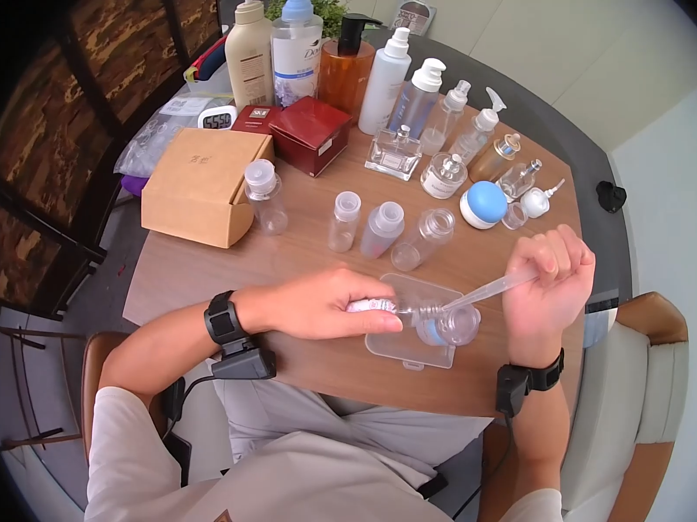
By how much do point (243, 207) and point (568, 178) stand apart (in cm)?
65.3

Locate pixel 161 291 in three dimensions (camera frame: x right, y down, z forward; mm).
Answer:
(-245, 33, 285)

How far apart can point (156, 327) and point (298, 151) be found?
26.7 cm

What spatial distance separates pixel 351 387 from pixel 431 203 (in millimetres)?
276

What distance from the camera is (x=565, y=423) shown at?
0.211 m

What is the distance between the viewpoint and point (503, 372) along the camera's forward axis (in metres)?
0.223

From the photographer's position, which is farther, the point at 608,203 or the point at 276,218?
the point at 608,203

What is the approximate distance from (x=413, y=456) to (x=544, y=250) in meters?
0.473

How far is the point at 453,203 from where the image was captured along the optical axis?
37.1 centimetres

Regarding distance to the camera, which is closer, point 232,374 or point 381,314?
point 381,314

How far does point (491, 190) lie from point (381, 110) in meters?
0.195

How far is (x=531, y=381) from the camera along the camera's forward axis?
0.222 m

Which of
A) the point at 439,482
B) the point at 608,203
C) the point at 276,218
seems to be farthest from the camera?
the point at 608,203

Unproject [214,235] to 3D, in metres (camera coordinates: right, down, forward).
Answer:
(-0.154, -0.031, 0.280)

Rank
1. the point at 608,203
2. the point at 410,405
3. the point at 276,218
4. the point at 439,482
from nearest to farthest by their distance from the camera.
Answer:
the point at 410,405 < the point at 276,218 < the point at 439,482 < the point at 608,203

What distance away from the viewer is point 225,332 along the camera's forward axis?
23.2cm

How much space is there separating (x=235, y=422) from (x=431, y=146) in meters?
0.614

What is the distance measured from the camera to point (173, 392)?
45.9 cm

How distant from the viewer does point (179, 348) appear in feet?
0.746

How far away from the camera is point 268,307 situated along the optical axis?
0.243m

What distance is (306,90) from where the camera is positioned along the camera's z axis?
1.054ft

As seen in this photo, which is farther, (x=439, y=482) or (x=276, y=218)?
(x=439, y=482)

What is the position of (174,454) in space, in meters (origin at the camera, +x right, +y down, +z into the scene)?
(-0.431, 0.432, 0.405)
